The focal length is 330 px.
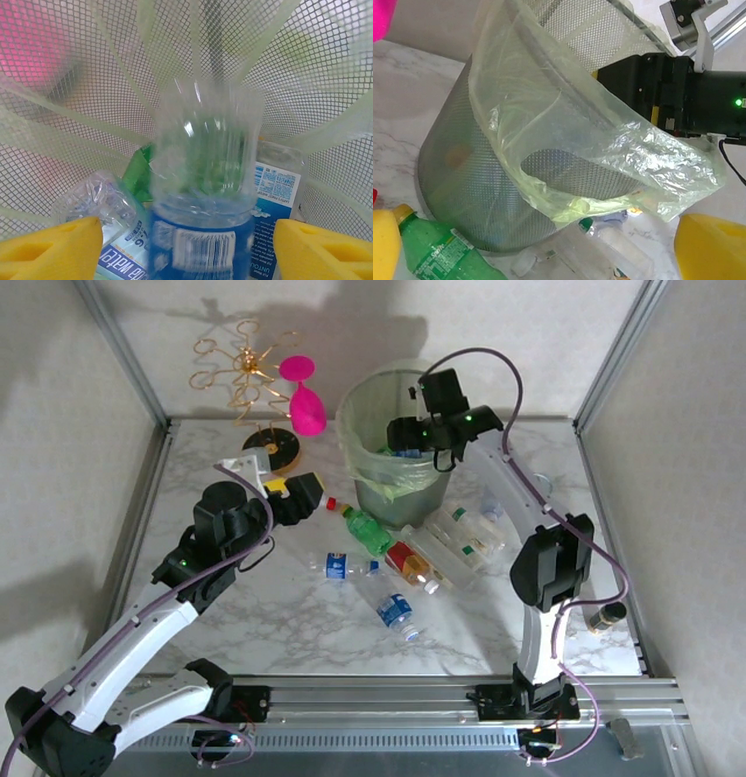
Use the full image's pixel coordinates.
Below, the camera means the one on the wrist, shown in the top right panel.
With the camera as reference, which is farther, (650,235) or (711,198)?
(711,198)

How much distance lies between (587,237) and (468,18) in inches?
16.32

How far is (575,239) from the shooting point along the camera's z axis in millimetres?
479

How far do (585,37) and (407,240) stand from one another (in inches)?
13.22

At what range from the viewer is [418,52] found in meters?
0.554

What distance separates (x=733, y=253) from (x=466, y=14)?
576 mm

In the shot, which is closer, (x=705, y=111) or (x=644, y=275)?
(x=705, y=111)

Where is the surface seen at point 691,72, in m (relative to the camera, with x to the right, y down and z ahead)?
(0.109, -0.056, 0.279)

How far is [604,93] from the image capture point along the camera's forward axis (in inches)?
8.72

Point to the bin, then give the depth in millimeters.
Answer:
(458, 144), 350 millimeters

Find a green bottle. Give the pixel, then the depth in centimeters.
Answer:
[454, 267], 33.9 centimeters

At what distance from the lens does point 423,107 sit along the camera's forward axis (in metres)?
0.493

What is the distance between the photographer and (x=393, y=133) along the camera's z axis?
43.8cm

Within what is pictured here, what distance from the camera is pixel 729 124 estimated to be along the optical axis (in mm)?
269

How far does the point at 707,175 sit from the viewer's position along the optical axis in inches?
10.10

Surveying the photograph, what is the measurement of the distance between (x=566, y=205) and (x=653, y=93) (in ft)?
0.396

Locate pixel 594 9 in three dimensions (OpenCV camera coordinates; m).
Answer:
(0.045, -0.170, 0.429)

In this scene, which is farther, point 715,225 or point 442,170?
point 442,170

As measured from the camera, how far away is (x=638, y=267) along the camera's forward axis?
0.504m
